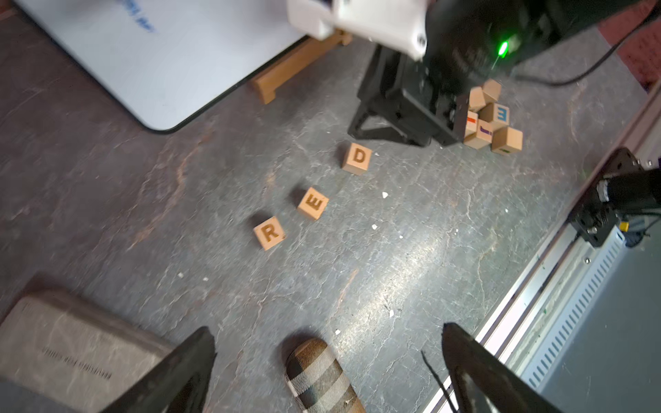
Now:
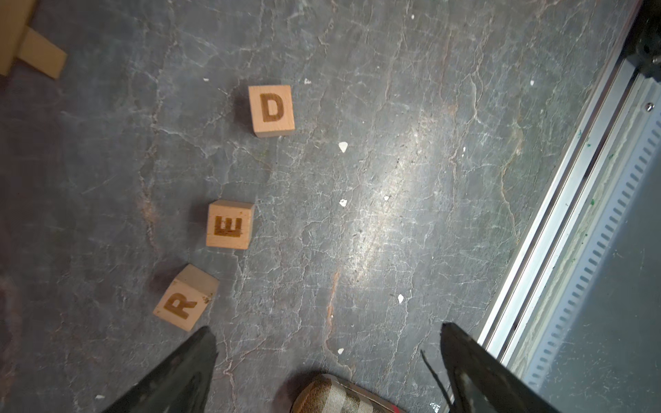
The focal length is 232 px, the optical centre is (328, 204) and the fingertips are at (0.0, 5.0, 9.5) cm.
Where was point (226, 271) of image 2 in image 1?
[292, 233]
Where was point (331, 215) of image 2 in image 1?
[364, 231]
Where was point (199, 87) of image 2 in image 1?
[323, 134]
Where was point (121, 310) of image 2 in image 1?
[225, 225]
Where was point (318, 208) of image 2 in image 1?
[359, 222]
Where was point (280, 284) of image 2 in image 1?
[318, 259]
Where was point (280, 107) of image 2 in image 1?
[363, 157]
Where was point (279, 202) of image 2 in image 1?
[338, 208]
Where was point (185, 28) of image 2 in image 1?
[329, 108]
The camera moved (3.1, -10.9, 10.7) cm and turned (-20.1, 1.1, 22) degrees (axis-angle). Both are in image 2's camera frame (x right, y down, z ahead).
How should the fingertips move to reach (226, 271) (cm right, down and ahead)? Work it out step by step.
Match in image 1: (292, 233)
Lens distortion: small
With the camera's turn undone = (292, 233) rotated by (20.1, -1.1, -22) degrees = (285, 165)
Disparity in y = 165 - 271 = -106 px
Pixels from centre = 165 - 204 = -39 px
Depth = (focal length · move down - pixels from centre · move ahead) / disparity = (232 · (-10.9) - (-39) · 10.7) / (-106) = (-2528.8 - (-417.3)) / (-106) = -2111.5 / (-106) = 19.9 cm
Right of the camera ≈ -8.7 cm
Down from the camera ≈ 5.3 cm
Offset = (right, down, depth) - fingertips = (-8.7, 5.3, 19.9) - (0.0, 5.0, 9.5) = (-8.7, 0.3, 10.4) cm
Would closing now pinch that exact spot? no
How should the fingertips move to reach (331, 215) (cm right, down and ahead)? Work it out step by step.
Match in image 1: (364, 231)
Lens distortion: small
With the camera's turn undone = (364, 231) rotated by (20.1, -1.1, -22) degrees = (352, 135)
Disparity in y = 135 - 215 = -80 px
Pixels from centre = 135 - 204 = -69 px
Depth = (focal length · move down - pixels from centre · move ahead) / disparity = (232 · (-10.9) - (-69) · 10.7) / (-80) = (-2528.8 - (-738.3)) / (-80) = -1790.5 / (-80) = 22.4 cm
Right of the camera = (x - centre x) · depth / focal length = (331 - 328) · 22.4 / 232 = 0.3 cm
Down from the camera = (y - centre y) · depth / focal length = (215 - 204) · 22.4 / 232 = 1.1 cm
Offset = (right, down, depth) - fingertips = (0.3, 1.1, 22.4) - (0.0, 5.0, 9.5) = (0.3, -3.9, 12.9) cm
Would closing now pinch that exact spot? no
